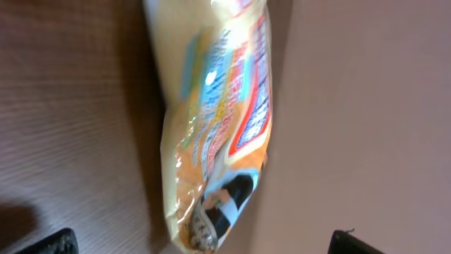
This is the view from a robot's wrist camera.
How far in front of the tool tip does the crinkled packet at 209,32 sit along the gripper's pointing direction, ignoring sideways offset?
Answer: About 4.2 cm.
